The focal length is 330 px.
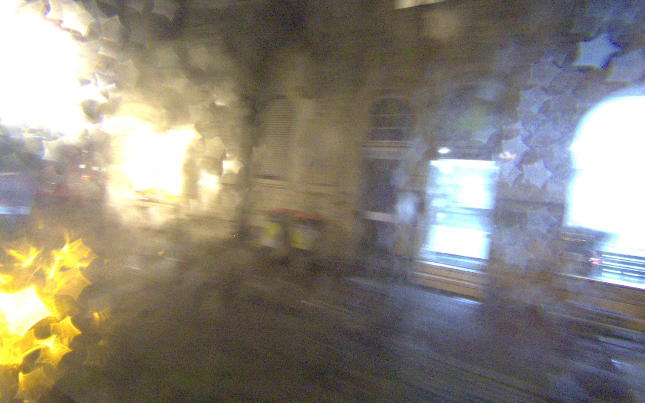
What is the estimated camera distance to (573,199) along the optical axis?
5370mm

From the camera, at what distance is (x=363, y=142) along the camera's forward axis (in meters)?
7.33

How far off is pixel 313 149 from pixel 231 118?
8.27ft

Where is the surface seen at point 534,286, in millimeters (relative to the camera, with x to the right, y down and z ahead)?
(3529, 1234, 5551)

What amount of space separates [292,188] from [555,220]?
5.14 meters

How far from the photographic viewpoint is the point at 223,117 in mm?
8661

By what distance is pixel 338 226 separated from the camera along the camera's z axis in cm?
729

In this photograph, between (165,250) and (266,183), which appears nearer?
(165,250)

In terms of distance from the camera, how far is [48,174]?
627 inches

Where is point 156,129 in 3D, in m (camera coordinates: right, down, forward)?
(-4.20, -1.95, 8.33)

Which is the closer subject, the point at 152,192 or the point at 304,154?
the point at 304,154

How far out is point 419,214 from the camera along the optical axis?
21.2ft

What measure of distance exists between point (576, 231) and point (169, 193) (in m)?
9.37

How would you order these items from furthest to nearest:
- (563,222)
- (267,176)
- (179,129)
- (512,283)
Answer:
(179,129)
(267,176)
(512,283)
(563,222)

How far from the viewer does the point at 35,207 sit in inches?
276

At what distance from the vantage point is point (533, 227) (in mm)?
5562

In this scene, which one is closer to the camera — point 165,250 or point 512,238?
point 512,238

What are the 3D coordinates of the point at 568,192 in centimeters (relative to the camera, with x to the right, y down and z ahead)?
(397, -28, 539)

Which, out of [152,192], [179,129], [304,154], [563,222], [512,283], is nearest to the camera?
[563,222]

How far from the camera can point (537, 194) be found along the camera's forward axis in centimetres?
562

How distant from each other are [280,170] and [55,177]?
46.7 ft

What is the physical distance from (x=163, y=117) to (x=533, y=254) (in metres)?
8.68

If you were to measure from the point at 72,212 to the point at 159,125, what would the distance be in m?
6.24
